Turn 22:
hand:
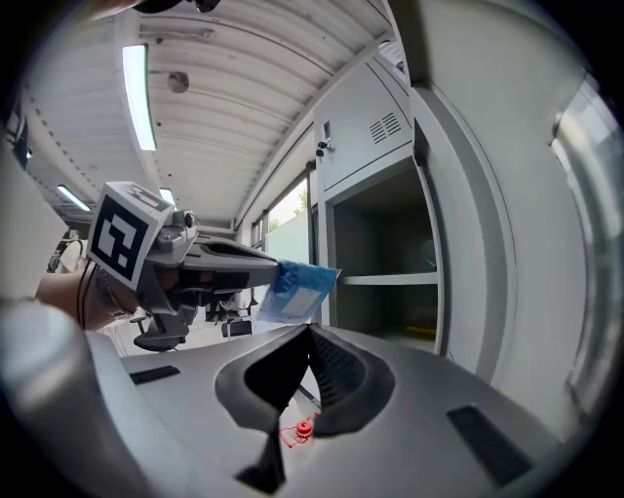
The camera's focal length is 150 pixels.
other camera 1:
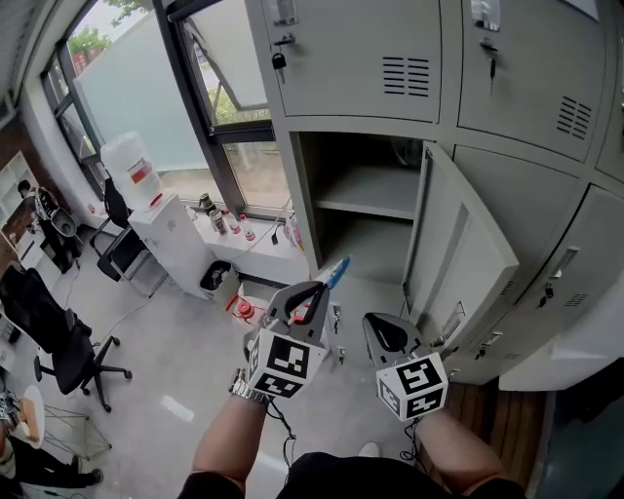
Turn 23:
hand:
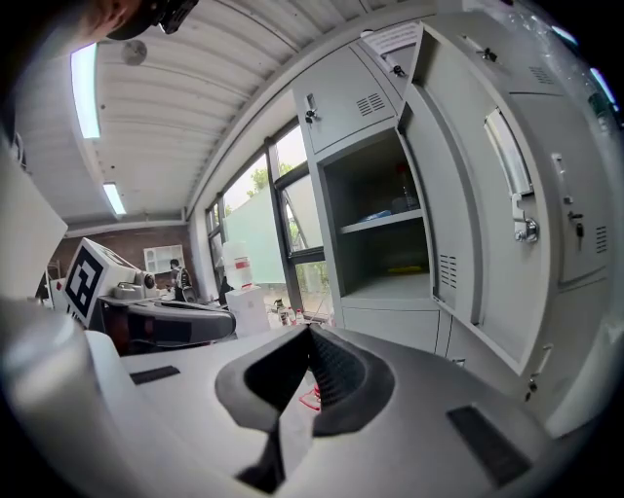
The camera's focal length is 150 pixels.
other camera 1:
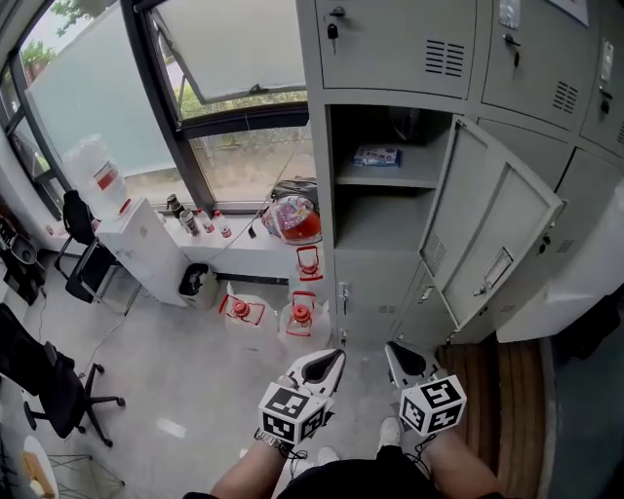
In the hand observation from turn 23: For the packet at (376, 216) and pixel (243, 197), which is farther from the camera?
Pixel (243, 197).
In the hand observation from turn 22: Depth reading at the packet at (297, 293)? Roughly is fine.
Around 0.2 metres.
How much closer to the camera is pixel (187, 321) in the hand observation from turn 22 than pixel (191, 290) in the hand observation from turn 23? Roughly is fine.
2.6 metres.
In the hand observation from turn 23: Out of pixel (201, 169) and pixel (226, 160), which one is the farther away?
Pixel (201, 169).
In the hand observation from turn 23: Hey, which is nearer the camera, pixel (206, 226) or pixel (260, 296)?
Pixel (260, 296).
